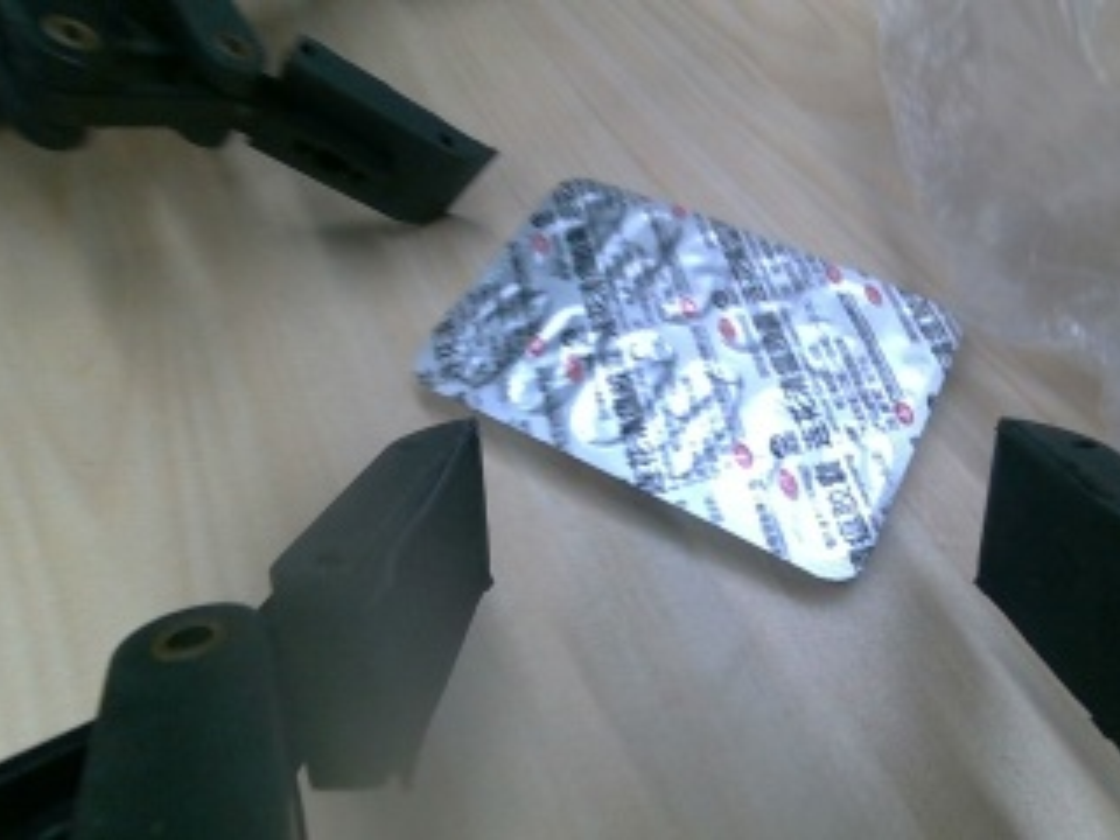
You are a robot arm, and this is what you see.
The maximum extent of the silver foil blister pack located at <701, 358> is roughly 89 mm.
